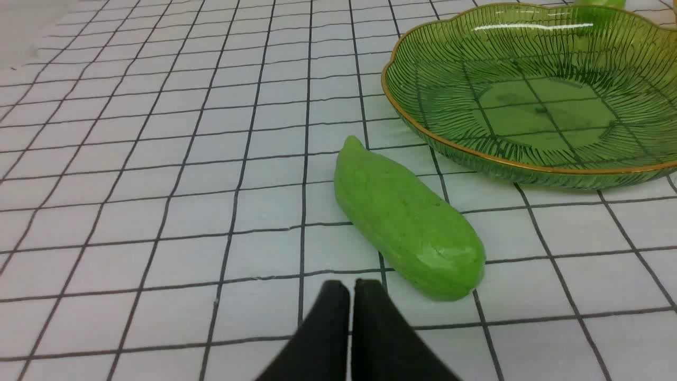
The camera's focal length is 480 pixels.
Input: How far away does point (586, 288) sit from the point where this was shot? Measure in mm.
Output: 254 millimeters
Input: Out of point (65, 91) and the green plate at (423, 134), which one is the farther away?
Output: point (65, 91)
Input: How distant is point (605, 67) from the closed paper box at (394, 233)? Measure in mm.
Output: no closed paper box in view
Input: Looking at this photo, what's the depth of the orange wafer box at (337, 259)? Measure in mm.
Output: not in this picture
